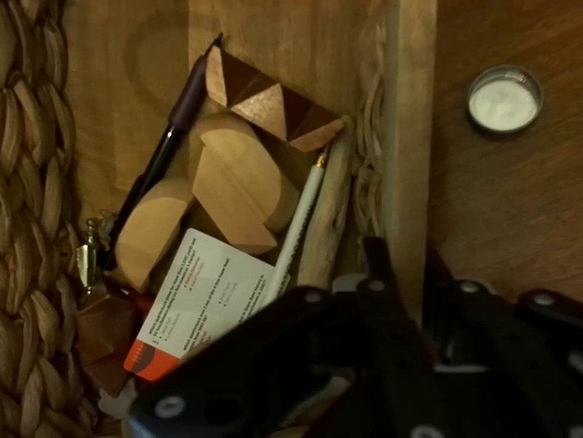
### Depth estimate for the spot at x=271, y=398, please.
approx. 4.1 inches

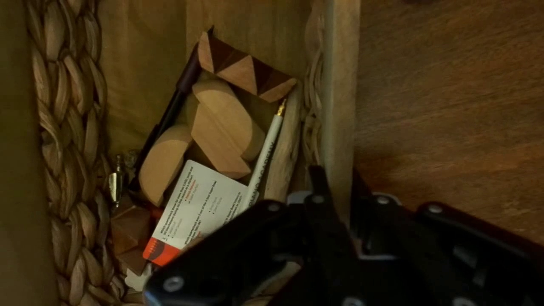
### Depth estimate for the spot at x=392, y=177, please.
approx. 10.7 inches

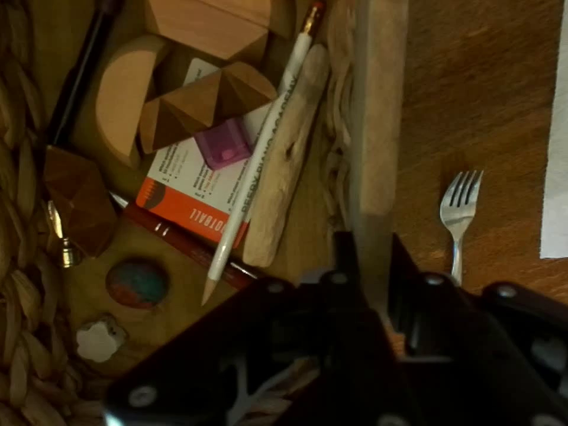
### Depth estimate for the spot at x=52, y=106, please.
approx. 9.5 inches

